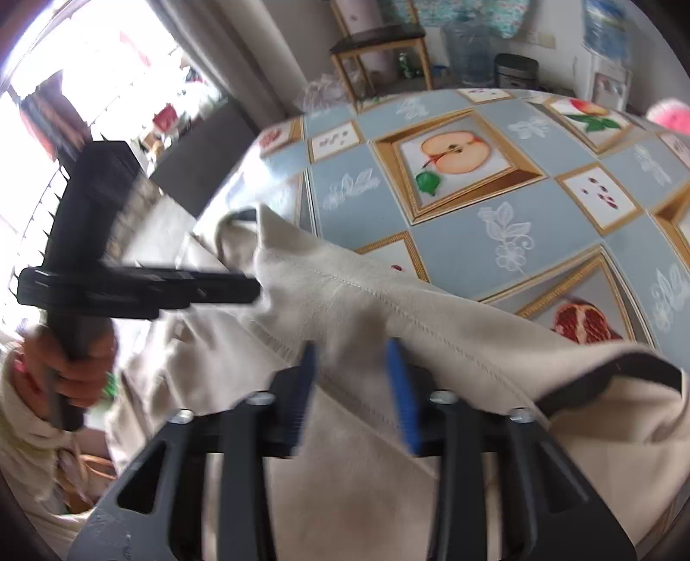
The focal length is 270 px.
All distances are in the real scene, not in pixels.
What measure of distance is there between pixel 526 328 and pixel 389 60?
5.544 feet

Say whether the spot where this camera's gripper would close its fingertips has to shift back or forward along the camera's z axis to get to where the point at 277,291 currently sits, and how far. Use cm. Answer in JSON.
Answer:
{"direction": "forward", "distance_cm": 3.4}

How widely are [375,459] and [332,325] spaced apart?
80 millimetres

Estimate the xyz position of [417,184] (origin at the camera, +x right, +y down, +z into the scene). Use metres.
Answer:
(0.057, -0.085, 0.214)

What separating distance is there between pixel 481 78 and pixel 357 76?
67.4cm

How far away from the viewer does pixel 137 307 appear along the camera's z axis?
0.298 feet

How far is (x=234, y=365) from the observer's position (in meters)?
0.186

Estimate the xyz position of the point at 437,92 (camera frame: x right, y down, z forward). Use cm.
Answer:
(11.4, -25.2, 27.3)

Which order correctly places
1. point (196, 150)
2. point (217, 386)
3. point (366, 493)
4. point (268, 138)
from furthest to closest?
point (196, 150)
point (268, 138)
point (217, 386)
point (366, 493)

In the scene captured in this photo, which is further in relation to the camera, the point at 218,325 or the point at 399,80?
the point at 399,80

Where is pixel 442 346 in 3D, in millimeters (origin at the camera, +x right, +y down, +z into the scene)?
(42, 29, 116)

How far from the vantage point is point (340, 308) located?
13.9cm

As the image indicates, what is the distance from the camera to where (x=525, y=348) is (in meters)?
0.105

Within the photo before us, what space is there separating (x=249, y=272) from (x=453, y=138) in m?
0.238

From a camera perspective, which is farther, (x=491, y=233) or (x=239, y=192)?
(x=239, y=192)

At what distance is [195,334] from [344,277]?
0.504ft

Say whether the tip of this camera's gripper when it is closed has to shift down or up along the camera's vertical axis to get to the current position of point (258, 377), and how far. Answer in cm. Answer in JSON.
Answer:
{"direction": "down", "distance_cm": 3.1}

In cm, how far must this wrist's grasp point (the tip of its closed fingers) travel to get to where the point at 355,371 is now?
0.9

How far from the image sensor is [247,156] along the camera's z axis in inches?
14.65

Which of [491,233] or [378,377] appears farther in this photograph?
[491,233]

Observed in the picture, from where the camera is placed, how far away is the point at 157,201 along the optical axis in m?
1.778

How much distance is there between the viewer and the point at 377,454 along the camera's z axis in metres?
0.125

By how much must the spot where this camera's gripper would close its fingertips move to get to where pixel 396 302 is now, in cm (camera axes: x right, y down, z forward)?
(2.1, -2.7, 0.0)

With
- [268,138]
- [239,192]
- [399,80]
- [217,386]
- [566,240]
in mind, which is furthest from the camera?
[399,80]

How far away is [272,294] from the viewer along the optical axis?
16.4cm

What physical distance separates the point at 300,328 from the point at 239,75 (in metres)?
1.517

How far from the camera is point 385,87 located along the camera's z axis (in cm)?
125.6
